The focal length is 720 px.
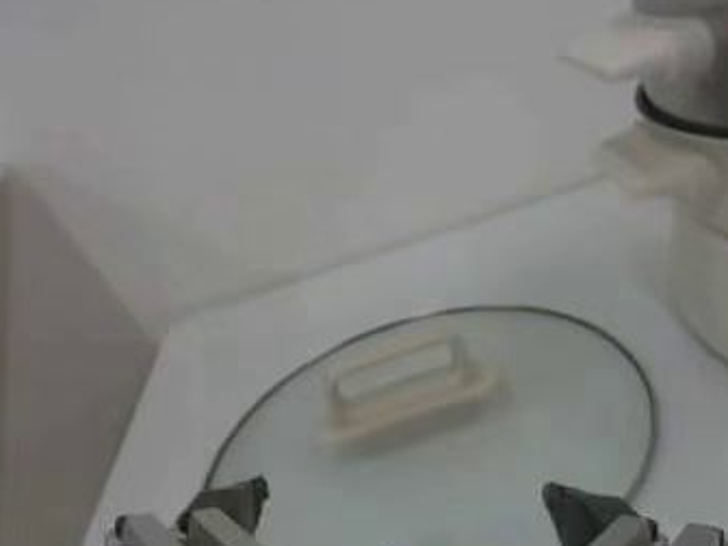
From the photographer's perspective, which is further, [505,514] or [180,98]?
[180,98]

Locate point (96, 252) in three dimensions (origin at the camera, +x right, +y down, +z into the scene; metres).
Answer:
(-0.260, -0.019, 0.702)

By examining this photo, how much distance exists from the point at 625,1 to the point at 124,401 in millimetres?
632

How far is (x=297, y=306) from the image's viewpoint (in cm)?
66.1

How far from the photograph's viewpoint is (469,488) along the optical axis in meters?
0.38

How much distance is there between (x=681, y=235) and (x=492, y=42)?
300mm

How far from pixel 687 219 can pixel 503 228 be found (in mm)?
278

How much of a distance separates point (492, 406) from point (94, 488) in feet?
1.87

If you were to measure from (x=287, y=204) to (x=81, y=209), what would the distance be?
194 millimetres

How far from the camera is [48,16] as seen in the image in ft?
2.02

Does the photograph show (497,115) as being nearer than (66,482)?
Yes

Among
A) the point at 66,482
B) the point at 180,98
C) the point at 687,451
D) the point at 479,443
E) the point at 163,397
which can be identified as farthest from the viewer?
the point at 66,482

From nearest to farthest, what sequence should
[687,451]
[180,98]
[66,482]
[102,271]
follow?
[687,451]
[180,98]
[102,271]
[66,482]

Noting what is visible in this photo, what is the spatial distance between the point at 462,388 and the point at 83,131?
0.44m

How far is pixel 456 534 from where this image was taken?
1.177 ft

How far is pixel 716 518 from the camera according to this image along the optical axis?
316mm

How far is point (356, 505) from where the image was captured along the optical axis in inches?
15.82

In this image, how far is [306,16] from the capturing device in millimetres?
623

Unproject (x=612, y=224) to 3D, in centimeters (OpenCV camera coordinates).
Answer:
(20.9, -4.0, 59.8)

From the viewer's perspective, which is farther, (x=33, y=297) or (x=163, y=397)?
(x=33, y=297)

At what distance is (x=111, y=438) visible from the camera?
0.79 meters

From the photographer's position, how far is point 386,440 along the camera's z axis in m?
0.44

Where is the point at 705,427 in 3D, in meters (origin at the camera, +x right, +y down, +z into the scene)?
(0.180, 0.082, 0.366)
